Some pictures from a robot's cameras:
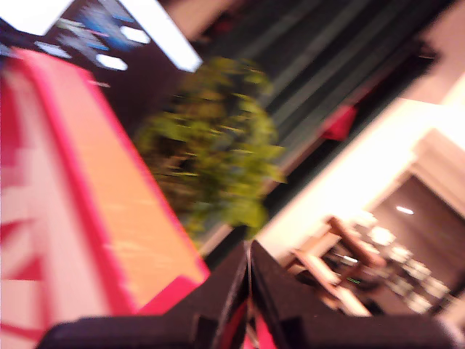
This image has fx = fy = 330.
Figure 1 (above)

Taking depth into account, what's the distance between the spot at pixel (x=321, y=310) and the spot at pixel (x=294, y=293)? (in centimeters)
1.0 cm
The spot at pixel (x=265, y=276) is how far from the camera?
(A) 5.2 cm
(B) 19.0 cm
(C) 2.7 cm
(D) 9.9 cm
D
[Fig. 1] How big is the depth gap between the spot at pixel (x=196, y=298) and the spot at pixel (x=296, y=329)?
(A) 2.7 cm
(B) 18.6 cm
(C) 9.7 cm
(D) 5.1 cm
A
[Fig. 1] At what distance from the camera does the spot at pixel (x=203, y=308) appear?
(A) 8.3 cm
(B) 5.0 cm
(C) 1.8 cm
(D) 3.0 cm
A
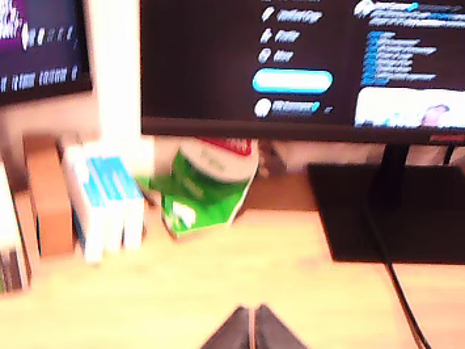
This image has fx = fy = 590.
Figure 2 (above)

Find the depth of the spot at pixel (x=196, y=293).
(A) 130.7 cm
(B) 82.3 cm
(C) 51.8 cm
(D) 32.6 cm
C
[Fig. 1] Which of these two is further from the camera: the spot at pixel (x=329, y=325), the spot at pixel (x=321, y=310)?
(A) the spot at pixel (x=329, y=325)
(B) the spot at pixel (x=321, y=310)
B
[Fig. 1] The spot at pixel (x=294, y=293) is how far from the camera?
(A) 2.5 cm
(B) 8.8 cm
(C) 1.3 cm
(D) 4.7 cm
B
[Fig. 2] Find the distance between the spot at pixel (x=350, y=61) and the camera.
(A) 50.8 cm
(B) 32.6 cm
A
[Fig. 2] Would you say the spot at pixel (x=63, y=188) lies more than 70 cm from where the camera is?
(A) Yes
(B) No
B
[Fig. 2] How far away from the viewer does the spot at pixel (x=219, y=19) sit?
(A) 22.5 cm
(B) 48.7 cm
B
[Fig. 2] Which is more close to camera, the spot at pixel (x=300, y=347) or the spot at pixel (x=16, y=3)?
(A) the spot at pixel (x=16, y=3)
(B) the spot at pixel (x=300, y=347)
B
